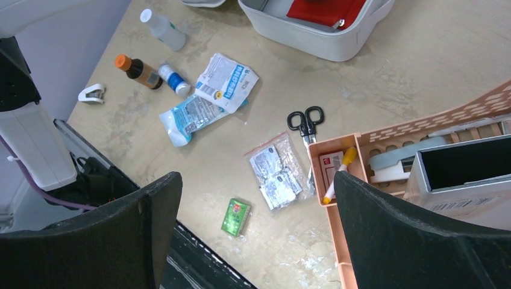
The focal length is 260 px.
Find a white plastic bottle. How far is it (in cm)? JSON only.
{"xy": [166, 32], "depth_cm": 53.2}
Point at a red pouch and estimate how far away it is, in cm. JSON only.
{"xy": [323, 12], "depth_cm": 44.5}
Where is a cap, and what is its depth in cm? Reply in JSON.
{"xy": [123, 60], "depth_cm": 50.8}
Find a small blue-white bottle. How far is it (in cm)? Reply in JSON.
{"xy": [173, 78], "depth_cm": 53.8}
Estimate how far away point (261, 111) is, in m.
0.485
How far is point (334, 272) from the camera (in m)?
0.394
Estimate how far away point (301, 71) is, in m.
0.470
